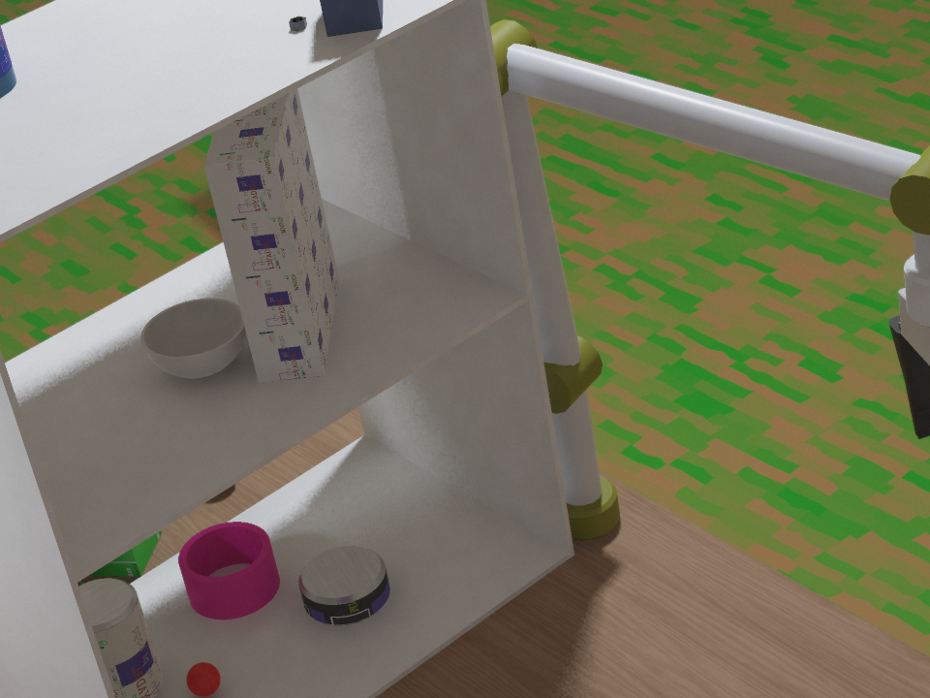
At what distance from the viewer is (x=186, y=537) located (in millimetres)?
2191

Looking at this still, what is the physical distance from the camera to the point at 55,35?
1.786m

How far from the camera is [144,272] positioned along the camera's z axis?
4360mm

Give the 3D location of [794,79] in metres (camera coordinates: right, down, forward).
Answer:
(0.718, -0.587, 4.625)

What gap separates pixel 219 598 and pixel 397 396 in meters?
0.288

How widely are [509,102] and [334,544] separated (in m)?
0.530

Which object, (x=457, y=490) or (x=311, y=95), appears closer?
(x=311, y=95)

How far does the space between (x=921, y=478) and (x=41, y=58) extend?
205.3 cm

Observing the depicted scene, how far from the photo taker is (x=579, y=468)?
2.054 meters

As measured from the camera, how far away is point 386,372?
183.3 centimetres

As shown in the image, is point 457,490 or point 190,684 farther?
point 457,490

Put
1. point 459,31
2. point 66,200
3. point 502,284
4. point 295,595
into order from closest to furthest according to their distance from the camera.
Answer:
point 66,200 < point 459,31 < point 502,284 < point 295,595

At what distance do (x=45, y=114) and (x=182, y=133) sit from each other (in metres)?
0.133

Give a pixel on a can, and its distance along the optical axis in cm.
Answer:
(344, 586), 202.3 cm

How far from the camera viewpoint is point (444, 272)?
1954mm

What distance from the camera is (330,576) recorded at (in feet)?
6.686

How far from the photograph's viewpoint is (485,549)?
209.2 cm

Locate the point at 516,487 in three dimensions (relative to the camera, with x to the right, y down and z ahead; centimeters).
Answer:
(5.1, 13.5, 208.3)
